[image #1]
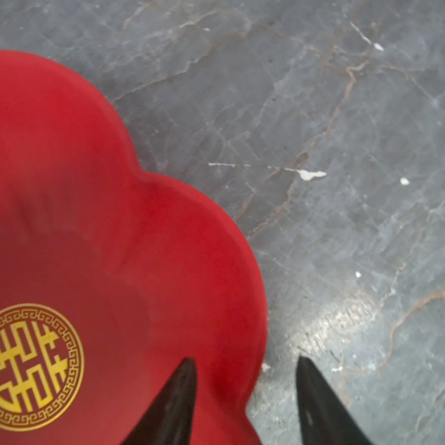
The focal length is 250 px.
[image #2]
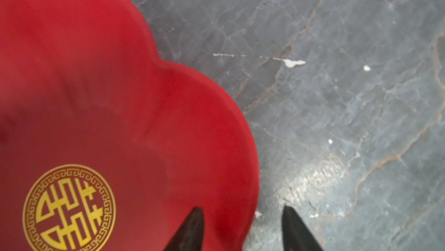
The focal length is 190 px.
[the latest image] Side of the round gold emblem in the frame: left.
